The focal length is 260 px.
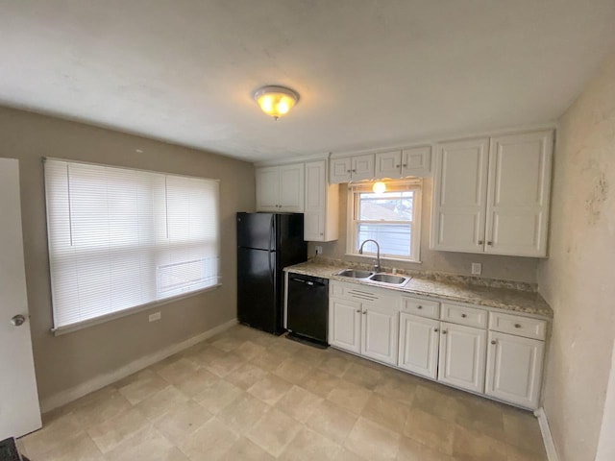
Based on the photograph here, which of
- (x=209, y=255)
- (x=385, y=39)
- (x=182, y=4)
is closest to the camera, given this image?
(x=182, y=4)

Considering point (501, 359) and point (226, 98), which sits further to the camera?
point (501, 359)

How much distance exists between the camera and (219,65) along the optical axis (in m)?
1.35

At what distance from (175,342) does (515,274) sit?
3.77m

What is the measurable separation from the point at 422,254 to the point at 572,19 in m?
2.33

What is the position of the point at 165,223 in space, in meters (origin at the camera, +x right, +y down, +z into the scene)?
(-1.59, -0.08, 2.87)

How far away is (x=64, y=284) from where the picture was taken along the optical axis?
218 centimetres

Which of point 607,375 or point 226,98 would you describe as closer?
point 607,375

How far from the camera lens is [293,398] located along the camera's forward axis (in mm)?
2297

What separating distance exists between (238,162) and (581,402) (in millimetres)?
3883

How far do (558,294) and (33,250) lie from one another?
4036 mm

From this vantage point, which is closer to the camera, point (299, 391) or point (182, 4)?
point (182, 4)

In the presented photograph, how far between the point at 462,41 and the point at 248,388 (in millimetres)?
2935

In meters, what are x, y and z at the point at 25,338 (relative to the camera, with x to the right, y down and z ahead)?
(-2.12, 0.81, 1.92)

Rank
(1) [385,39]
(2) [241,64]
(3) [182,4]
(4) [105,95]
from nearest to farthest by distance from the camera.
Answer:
(3) [182,4] → (1) [385,39] → (2) [241,64] → (4) [105,95]

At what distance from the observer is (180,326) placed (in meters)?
3.08

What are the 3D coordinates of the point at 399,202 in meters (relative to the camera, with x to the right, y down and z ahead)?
(1.15, -0.36, 3.21)

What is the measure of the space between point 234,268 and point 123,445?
2.17 metres

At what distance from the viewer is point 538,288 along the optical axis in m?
2.42

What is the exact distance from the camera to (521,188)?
7.28ft

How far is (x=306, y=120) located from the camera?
7.02 feet

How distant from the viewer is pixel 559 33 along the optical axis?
1.07 meters

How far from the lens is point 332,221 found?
11.4 feet
